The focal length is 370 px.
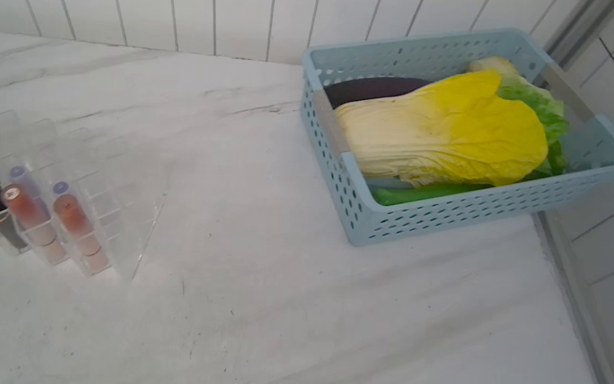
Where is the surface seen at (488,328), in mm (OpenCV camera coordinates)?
(174, 127, 390)

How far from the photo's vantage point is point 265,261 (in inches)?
14.90

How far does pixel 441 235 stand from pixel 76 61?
1.727 feet

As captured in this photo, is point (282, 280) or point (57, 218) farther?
point (282, 280)

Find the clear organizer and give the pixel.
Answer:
[137,223]

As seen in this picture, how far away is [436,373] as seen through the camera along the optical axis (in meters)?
0.353

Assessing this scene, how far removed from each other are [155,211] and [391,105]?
27.4 cm

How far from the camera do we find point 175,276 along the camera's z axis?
0.349 metres

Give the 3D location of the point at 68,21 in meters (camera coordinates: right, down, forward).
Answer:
(-0.358, -0.237, 0.518)

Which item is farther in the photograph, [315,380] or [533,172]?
[533,172]

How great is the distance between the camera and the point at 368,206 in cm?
34.0

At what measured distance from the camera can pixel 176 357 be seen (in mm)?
309

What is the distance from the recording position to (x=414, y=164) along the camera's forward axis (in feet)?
1.315

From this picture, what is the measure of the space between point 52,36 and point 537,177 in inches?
26.62

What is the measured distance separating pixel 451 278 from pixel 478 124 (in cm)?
15.0

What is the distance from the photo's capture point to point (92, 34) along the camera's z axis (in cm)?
53.6

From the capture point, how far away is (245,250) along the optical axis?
381 mm
